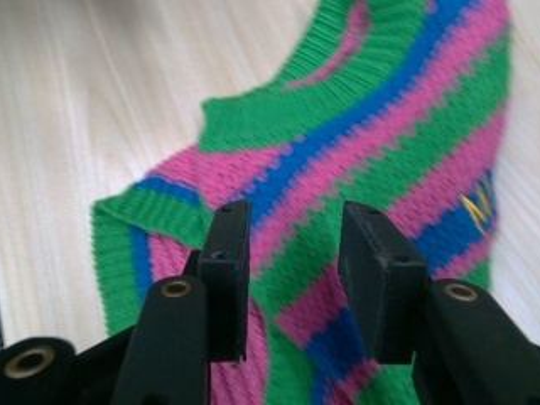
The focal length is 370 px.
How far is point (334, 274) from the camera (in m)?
0.120
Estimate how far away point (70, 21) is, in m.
0.204
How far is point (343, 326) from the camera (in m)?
0.113
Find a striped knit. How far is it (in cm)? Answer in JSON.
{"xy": [370, 127], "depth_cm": 14.8}
